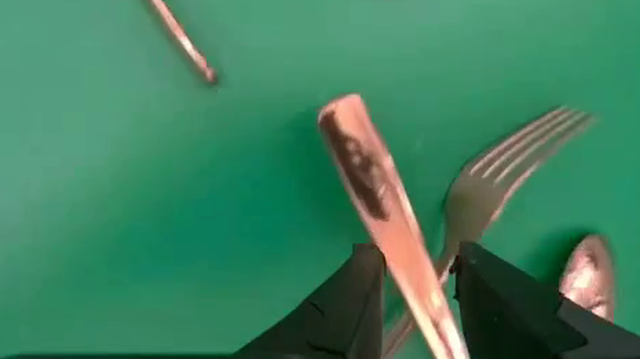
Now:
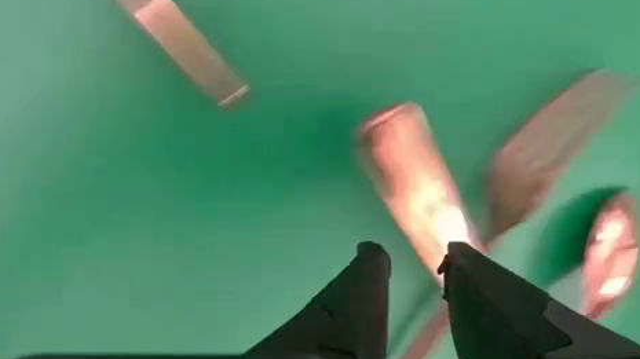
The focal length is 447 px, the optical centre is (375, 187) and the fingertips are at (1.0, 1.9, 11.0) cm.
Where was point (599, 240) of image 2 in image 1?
[570, 289]
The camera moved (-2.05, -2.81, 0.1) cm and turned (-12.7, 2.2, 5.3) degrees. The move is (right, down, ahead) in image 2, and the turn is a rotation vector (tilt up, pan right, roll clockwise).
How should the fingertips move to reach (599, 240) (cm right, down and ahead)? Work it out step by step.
Match in image 1: (570, 289)
Lens distortion: small
Corrected for the turn = (570, 289) rotated by (12.7, -2.2, -5.3) degrees = (550, 171)
Shift in y = 171 - 240 = -69 px
Pixels from centre = 171 - 187 = -16 px
Depth = (focal length * move down - pixels from centre * move ahead) / shift = (447 * (-2.81) - (-16) * 0.1) / (-69) = (-1256.07 - (-1.6)) / (-69) = -1254.47 / (-69) = 18.2 cm
Right of the camera = (x - centre x) * depth / focal length = (599 - 375) * 18.2 / 447 = 9.1 cm
Down from the camera = (y - centre y) * depth / focal length = (240 - 187) * 18.2 / 447 = 2.2 cm
From the fingertips = (right, down, depth) - fingertips = (9.1, 2.2, 18.2) - (1.0, 1.9, 11.0) = (8.1, 0.3, 7.2) cm
Would closing now pinch that exact spot? no
